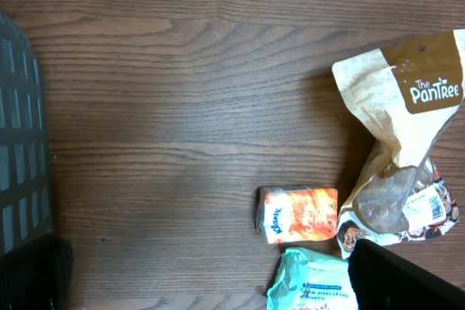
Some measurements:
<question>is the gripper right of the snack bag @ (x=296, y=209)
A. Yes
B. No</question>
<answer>B</answer>
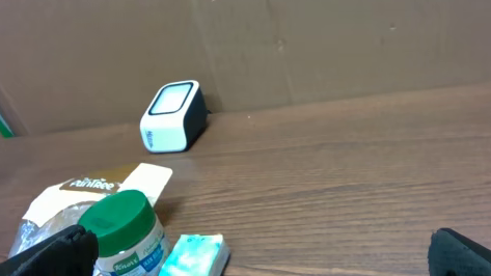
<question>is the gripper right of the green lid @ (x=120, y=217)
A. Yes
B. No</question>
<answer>A</answer>
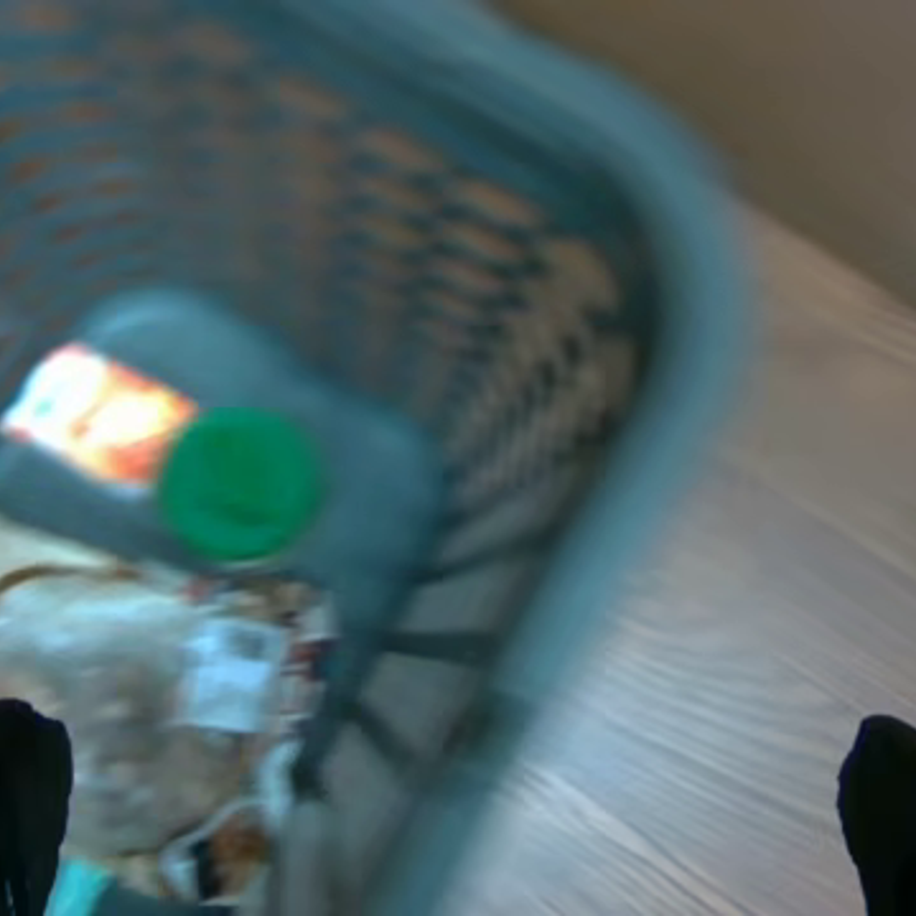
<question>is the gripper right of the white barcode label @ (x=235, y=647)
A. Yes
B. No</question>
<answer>A</answer>
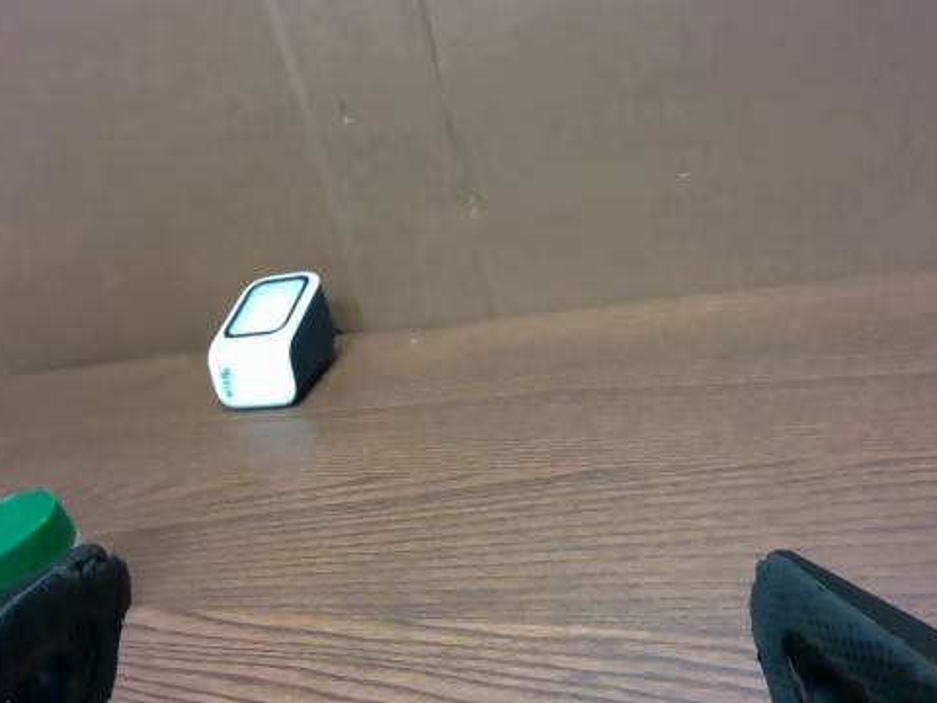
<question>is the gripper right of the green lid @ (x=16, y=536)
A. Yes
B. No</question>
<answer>A</answer>
